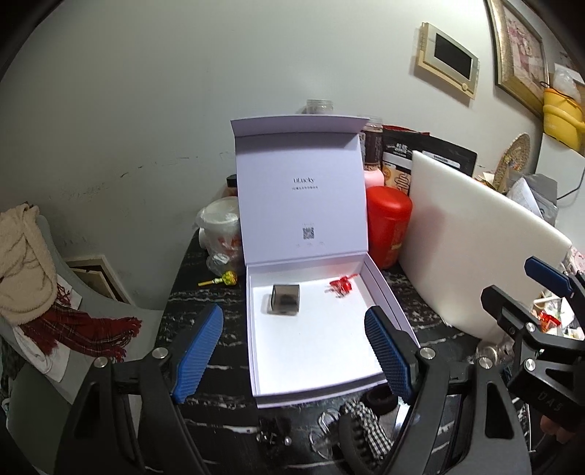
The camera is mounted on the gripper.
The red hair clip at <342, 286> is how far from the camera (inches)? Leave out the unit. 15.3
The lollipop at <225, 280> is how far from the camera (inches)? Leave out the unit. 16.0
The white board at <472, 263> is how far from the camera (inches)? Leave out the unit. 10.5
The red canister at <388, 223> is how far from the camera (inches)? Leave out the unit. 14.7
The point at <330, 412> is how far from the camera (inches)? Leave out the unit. 9.1
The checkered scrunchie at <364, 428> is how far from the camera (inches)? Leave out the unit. 7.1
